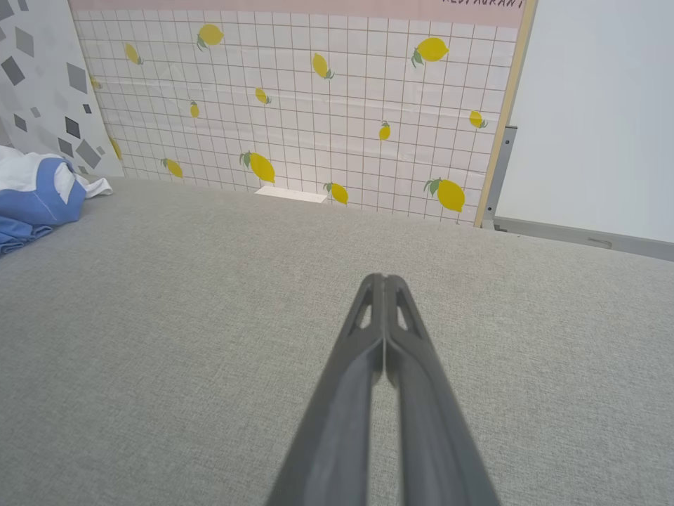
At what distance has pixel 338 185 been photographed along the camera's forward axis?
105.2cm

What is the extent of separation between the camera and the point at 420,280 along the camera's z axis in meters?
0.367

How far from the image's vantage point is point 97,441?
24.9cm

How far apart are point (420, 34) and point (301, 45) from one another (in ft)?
0.984

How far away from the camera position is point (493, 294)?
13.70 inches

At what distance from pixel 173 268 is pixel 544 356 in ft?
1.228

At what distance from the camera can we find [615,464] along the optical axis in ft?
0.692

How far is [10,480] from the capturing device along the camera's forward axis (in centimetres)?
23.5

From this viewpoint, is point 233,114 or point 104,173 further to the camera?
point 104,173

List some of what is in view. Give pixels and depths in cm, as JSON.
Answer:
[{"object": "garment", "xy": [6, 207], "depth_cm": 41.4}]

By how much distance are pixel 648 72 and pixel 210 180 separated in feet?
4.230

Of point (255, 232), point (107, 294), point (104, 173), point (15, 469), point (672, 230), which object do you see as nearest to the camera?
point (15, 469)

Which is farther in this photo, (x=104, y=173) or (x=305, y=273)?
(x=104, y=173)

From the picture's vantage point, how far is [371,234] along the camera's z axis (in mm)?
453

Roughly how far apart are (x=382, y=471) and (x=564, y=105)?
103.0 centimetres

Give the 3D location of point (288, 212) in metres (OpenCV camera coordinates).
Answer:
(-0.067, -0.058, 0.511)

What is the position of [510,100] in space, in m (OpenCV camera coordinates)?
(0.412, -0.364, 0.784)

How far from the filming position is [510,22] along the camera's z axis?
709 mm
